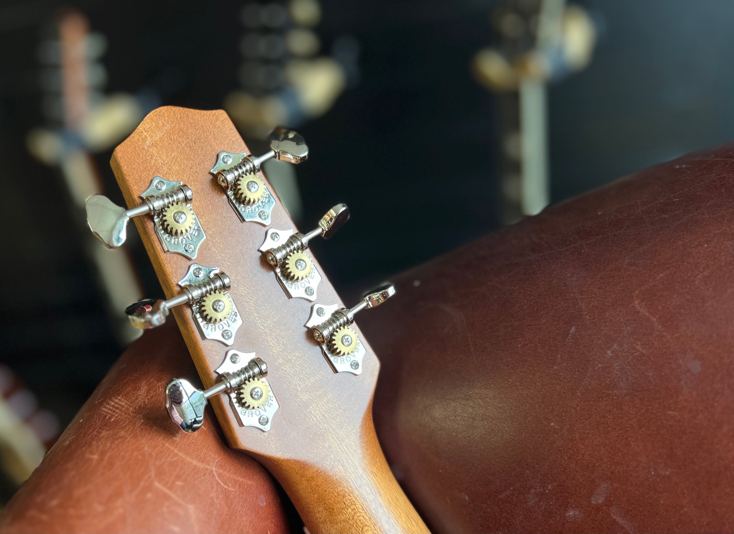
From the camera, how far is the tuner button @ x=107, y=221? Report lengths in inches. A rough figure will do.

14 inches

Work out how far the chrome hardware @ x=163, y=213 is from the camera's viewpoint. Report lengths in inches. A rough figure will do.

14 inches

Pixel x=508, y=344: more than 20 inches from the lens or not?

nope

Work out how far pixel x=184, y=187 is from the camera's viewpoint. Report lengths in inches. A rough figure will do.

14 inches

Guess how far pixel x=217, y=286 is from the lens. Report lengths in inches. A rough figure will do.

14 inches

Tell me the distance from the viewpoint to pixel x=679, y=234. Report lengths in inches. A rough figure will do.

14 inches

